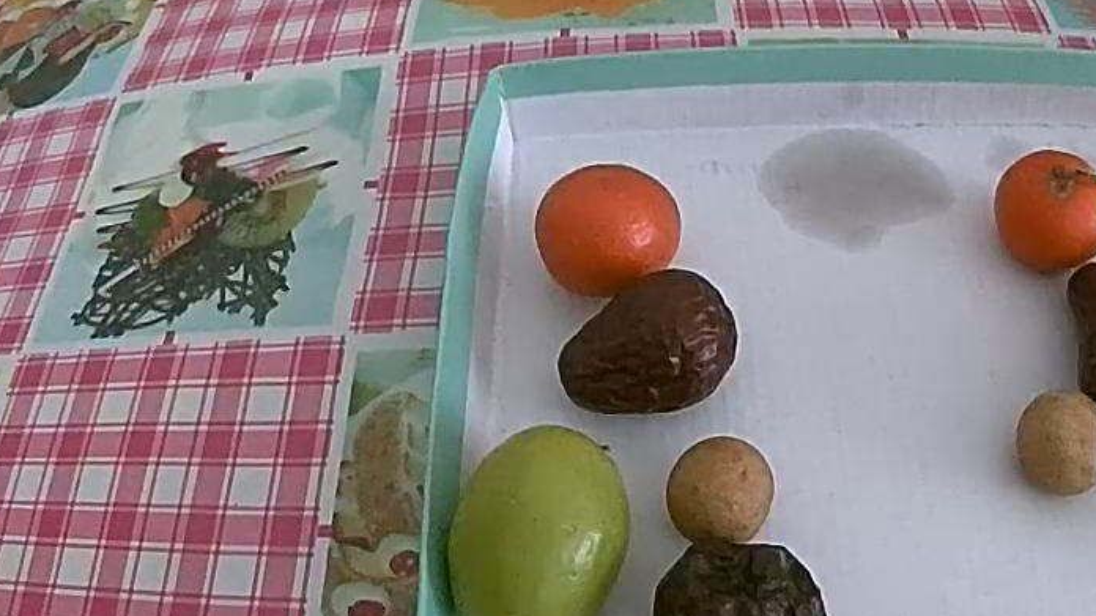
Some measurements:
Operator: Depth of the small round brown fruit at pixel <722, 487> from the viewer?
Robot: about 21.8 centimeters
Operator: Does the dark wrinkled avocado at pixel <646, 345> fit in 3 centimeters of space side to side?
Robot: no
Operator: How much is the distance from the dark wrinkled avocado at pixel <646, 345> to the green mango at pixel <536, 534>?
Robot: about 5.7 centimeters
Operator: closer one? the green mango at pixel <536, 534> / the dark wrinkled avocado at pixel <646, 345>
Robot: the green mango
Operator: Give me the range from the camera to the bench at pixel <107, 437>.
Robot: about 26.4 centimeters
